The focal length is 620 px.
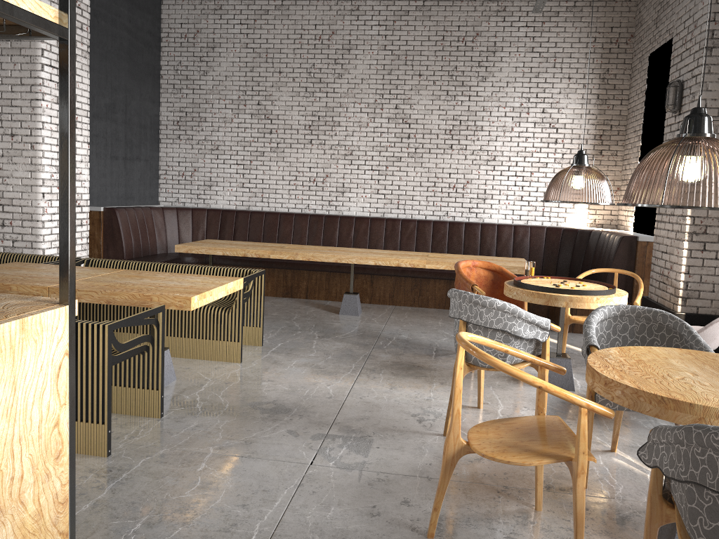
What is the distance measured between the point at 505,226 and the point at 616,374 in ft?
20.2

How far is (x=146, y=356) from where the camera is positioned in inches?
154

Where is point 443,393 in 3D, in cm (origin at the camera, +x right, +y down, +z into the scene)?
(63, 103, 469)

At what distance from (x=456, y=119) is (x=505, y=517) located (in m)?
6.81

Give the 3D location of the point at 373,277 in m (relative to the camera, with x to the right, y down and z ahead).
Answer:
(0.18, 0.28, 8.29)

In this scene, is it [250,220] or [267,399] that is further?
[250,220]

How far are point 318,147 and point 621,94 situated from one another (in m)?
4.31

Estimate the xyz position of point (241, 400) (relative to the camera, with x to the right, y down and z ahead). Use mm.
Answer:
(-818, 1000, 4331)

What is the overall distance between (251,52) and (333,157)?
199cm

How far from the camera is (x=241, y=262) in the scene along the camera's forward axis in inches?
335

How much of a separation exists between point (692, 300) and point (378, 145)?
5.02 metres

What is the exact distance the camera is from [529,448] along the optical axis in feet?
8.31

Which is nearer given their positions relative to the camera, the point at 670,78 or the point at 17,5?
the point at 17,5

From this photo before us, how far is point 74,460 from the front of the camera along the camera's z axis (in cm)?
225

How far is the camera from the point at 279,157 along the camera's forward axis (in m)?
9.34

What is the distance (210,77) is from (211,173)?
1437 mm

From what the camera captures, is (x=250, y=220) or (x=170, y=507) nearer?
(x=170, y=507)

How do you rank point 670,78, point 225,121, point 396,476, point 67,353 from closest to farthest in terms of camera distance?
point 67,353
point 396,476
point 670,78
point 225,121

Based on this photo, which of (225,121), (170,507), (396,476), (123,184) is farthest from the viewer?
(225,121)

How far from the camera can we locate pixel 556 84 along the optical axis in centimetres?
865

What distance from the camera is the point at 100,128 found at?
7.97 meters

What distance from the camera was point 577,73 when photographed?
28.2 feet

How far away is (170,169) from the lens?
9.60 metres
